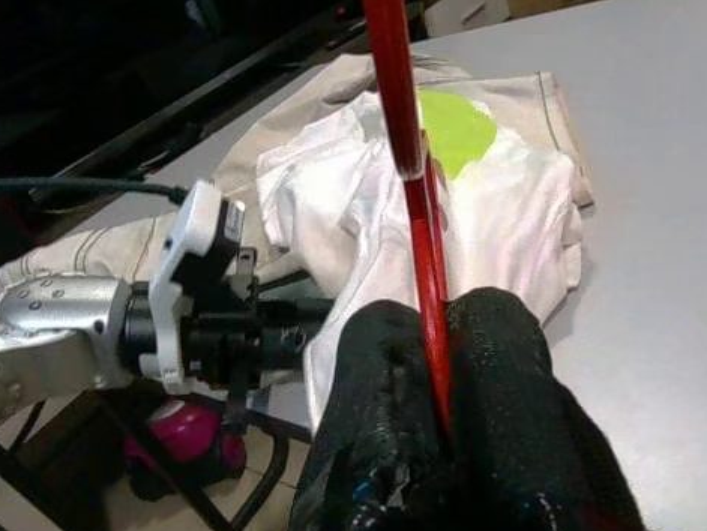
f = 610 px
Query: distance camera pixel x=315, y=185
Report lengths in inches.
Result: 16in
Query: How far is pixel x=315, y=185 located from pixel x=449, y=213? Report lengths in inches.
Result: 4in
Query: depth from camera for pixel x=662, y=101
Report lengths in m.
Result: 0.48m
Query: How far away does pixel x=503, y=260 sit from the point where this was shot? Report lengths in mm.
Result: 303mm
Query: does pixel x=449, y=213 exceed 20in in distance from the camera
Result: nope
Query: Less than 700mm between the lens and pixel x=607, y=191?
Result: yep
